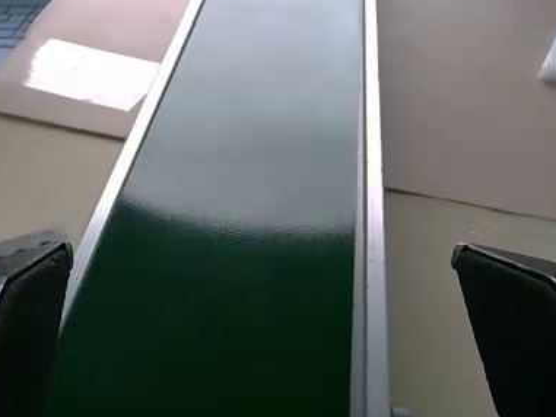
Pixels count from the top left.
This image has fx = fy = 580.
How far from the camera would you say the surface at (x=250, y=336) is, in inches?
6.0 inches

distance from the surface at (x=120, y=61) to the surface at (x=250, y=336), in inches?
9.6 inches

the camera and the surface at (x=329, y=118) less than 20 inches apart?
Yes

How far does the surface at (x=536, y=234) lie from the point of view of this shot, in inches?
10.6 inches

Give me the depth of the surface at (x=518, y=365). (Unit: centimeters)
8.6 centimeters

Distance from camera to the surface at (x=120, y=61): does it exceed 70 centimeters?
No

